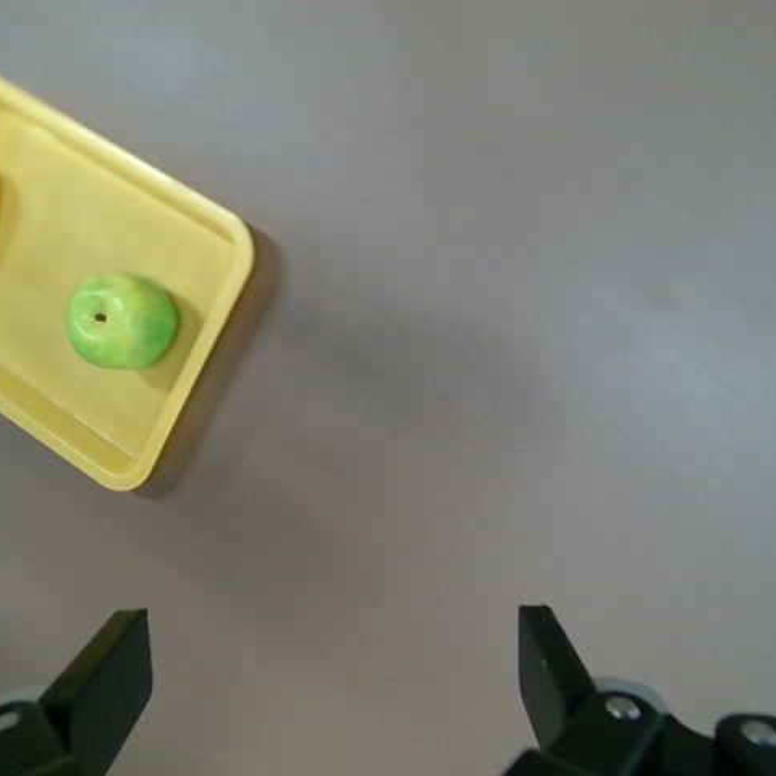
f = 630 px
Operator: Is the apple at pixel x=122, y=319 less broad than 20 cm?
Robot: Yes
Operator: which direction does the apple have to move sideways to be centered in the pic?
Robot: right
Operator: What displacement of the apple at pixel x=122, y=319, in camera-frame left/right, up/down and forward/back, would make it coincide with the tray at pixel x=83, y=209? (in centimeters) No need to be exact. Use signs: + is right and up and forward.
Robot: -7, +11, +8
